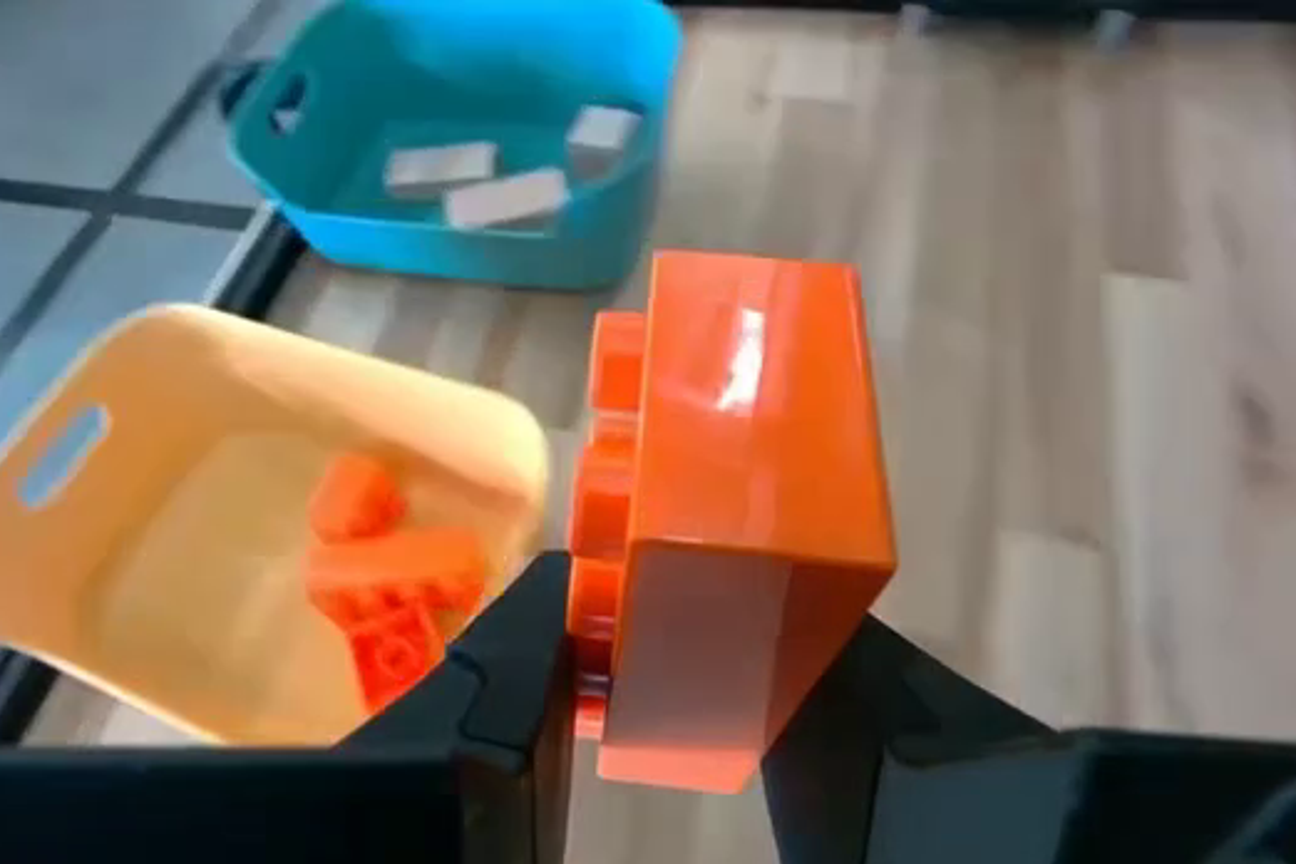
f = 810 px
The true width of the red-orange block is 3 centimeters.
In the depth comparison of the red-orange block and the orange bin, the closer one is the red-orange block.
